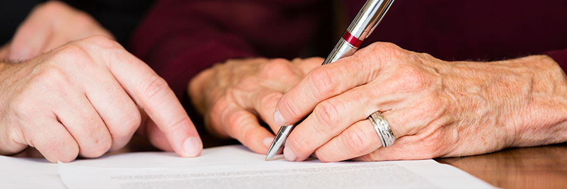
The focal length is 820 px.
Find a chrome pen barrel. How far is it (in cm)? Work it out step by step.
Position in the image: (340, 51)
Edges: (322, 63), (351, 45)
Span in pixels = √((351 - 322)² + (63 - 45)²) = 34 px
True span ≈ 1.9 cm
Depth = focal length × true span / span in pixels = 820 × 1.9 / 34 = 45.8 cm
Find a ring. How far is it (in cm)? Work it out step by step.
Position in the image: (382, 128)
Edges: (374, 111), (390, 145)
Span in pixels = √((390 - 374)² + (145 - 111)²) = 38 px
True span ≈ 2.0 cm
Depth = focal length × true span / span in pixels = 820 × 2.0 / 38 = 43.2 cm
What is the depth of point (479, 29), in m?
0.629
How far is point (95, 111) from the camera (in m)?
0.469
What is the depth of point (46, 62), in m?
0.470
